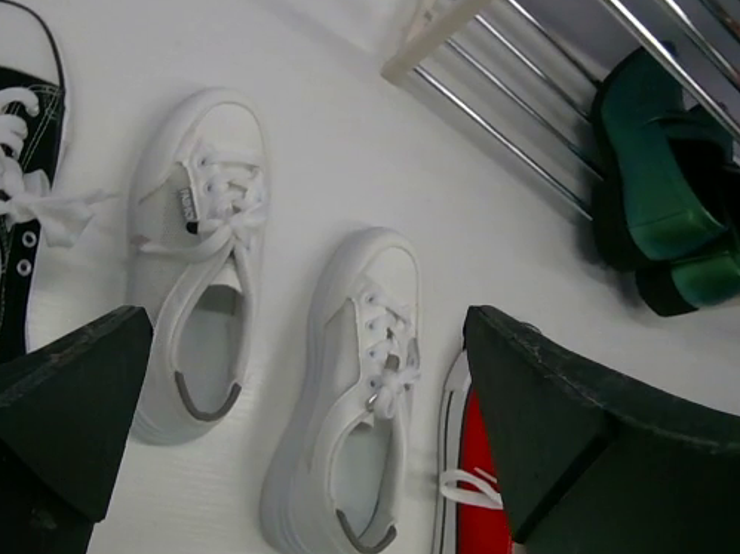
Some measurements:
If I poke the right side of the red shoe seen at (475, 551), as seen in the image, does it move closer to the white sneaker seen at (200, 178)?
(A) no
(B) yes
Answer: B
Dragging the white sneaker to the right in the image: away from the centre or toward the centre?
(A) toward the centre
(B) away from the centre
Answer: A
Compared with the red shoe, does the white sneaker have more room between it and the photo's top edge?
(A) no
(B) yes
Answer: A
